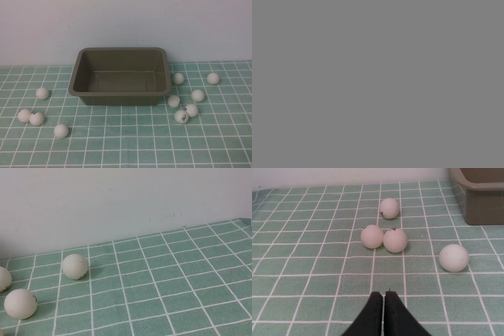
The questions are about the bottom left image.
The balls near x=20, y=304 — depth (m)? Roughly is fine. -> 0.39m, roughly.
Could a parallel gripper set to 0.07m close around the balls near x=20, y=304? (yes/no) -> yes
